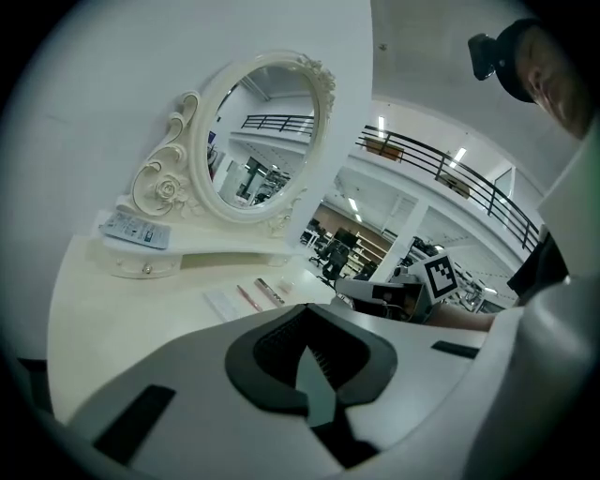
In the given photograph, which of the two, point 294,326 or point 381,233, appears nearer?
point 294,326

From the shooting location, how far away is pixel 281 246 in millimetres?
734

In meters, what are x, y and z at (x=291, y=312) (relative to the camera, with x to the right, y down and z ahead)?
(-0.007, 0.051, 0.091)

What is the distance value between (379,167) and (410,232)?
4.610 feet

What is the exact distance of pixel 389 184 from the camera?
2382 mm

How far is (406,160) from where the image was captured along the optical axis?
237.5cm

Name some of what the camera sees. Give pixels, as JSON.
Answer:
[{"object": "railed gallery", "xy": [441, 173]}]

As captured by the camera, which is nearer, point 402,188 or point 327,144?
point 327,144

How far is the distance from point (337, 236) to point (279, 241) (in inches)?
164.65

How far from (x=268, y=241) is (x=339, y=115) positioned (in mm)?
765

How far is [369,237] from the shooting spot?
4591mm

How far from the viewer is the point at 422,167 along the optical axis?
2178mm

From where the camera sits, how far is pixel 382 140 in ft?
8.63

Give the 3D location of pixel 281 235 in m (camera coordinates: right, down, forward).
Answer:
(-0.110, -0.013, 0.788)

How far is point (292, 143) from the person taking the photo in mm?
3568

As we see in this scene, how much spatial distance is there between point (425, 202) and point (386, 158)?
110.7 centimetres

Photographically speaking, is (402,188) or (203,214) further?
(402,188)

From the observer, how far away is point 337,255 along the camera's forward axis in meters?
3.25
